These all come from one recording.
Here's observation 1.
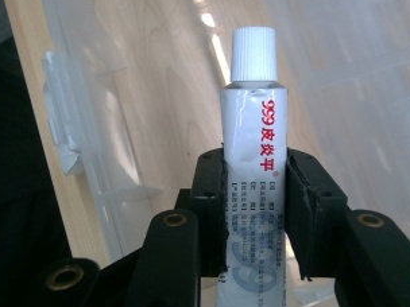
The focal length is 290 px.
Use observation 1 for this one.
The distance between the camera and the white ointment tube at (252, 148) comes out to 8.9 centimetres.
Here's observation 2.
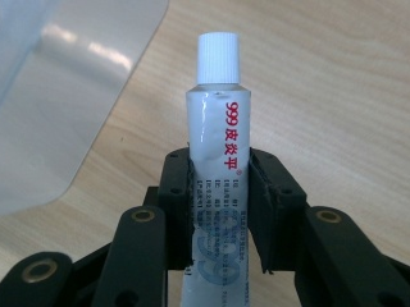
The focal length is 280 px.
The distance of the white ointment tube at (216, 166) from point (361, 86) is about 12.8 centimetres.
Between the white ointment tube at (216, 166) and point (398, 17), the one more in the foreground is the white ointment tube at (216, 166).
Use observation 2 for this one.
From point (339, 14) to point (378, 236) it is 13.5 centimetres.
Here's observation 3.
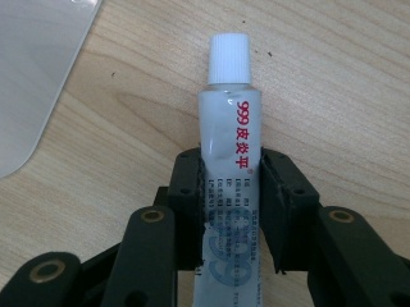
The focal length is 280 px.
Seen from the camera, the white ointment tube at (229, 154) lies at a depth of 8.2 centimetres.
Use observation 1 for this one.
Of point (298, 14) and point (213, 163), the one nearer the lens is point (213, 163).
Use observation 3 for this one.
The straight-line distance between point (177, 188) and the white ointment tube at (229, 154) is 1.9 centimetres.
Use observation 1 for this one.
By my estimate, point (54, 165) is 26.6 centimetres from the camera.
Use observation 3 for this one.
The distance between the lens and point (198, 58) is 10.7 centimetres.
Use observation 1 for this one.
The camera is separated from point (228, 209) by 9.1 centimetres.
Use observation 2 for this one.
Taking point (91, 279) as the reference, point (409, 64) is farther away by 10.5 centimetres.
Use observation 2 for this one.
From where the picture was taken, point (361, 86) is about 17.0 centimetres away.
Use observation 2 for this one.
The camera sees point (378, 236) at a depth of 16.5 centimetres.
